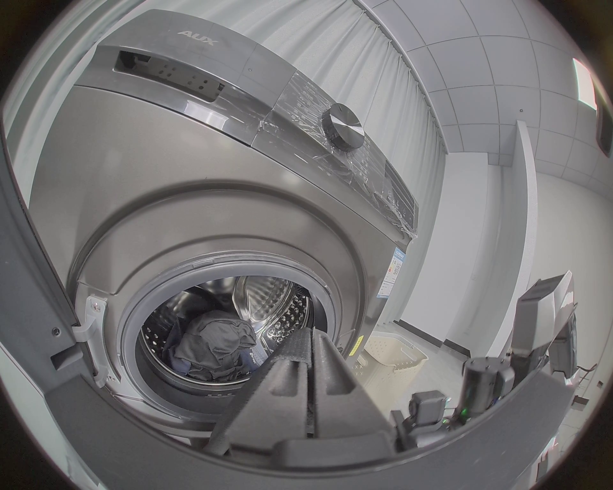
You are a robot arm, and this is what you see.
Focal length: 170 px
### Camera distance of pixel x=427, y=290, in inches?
76.1 in from the camera.

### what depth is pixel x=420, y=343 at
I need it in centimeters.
Roughly 158.8 cm from the viewpoint.

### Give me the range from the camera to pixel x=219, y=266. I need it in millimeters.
Depth: 144 mm.

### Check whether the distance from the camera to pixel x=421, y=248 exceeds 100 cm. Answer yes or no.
yes

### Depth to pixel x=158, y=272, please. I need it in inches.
Depth: 4.7 in.

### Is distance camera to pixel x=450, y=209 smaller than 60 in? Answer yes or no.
no

